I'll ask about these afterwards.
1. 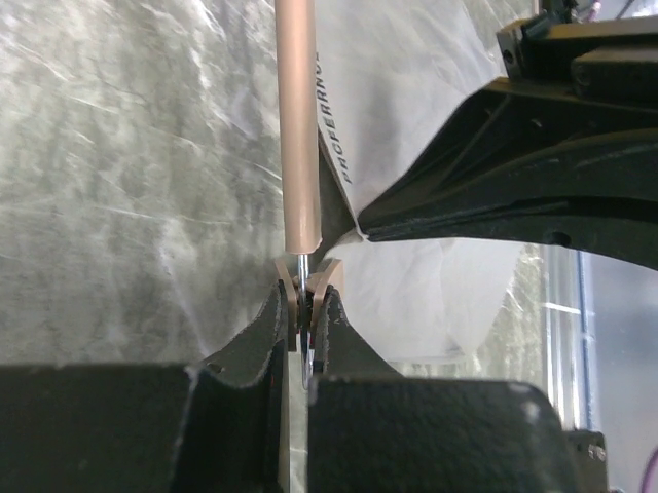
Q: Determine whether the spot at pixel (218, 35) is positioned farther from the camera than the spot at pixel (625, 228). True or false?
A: true
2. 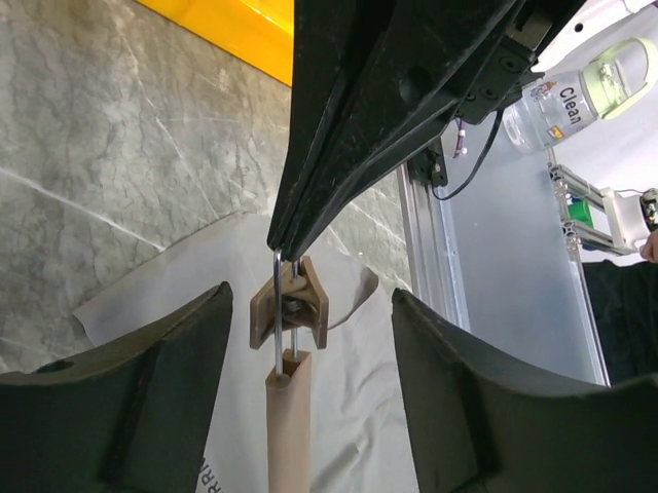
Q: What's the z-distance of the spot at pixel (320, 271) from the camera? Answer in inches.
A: That's 13.5 inches.
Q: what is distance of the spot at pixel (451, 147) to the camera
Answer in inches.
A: Its depth is about 21.8 inches.
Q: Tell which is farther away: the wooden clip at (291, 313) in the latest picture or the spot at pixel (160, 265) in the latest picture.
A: Looks like the spot at pixel (160, 265) in the latest picture.
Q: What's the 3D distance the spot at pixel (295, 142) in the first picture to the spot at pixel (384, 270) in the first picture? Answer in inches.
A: The distance is about 4.9 inches.
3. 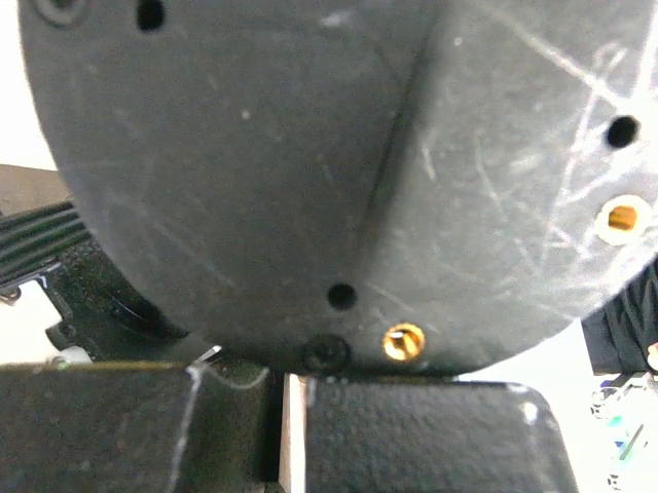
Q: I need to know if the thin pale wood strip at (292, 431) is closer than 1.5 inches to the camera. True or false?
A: false
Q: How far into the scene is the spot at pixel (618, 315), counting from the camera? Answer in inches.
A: About 36.9 inches.
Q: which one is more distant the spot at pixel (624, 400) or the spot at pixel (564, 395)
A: The spot at pixel (624, 400) is more distant.
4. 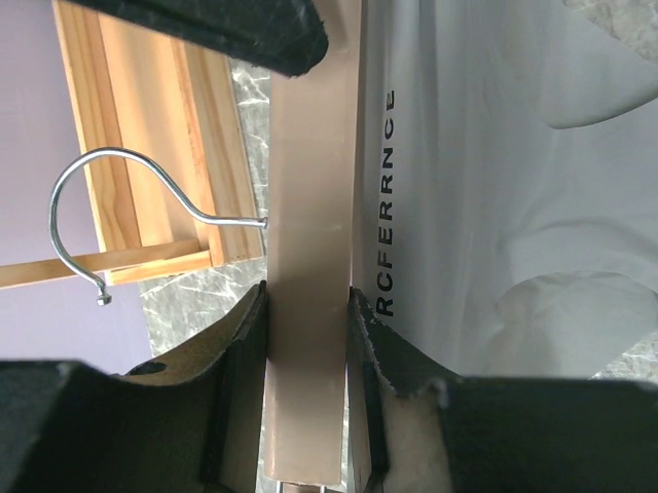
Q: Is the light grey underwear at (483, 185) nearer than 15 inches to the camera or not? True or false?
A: true
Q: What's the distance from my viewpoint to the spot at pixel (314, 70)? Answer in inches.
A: Maybe 5.1 inches.
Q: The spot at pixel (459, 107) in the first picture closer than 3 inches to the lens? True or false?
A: false
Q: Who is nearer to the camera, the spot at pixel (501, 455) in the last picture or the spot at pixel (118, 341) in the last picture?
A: That's the spot at pixel (501, 455) in the last picture.
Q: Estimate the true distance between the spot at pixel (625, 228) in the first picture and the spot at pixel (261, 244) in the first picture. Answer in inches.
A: Around 5.4 inches.
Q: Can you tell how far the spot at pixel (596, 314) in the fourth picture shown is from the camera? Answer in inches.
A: 9.2 inches, roughly.
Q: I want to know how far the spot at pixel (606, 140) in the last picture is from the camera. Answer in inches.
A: Looks like 8.7 inches.
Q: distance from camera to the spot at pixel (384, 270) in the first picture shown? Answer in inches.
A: Looks like 9.1 inches.
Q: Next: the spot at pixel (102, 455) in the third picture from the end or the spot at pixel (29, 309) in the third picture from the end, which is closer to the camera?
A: The spot at pixel (102, 455) in the third picture from the end is closer to the camera.
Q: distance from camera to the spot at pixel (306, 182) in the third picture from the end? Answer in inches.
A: Around 4.8 inches.
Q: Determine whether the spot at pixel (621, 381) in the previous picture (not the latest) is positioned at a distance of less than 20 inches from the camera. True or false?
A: false
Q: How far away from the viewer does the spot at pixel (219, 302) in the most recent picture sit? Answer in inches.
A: That's 17.7 inches.
